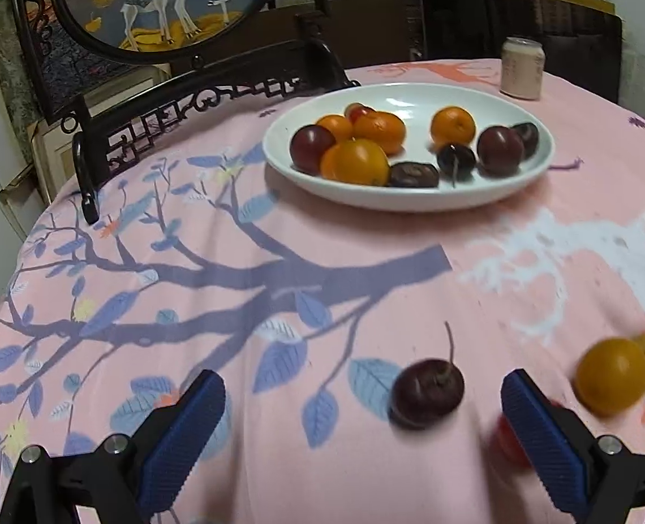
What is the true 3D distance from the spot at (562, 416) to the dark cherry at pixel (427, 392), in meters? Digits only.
0.058
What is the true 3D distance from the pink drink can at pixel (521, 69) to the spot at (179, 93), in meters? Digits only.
0.462
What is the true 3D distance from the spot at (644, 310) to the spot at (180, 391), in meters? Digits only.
0.272
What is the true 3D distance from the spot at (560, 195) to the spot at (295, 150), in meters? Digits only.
0.219
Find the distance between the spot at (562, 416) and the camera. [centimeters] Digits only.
7.1
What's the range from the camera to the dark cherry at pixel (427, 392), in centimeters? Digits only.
12.2
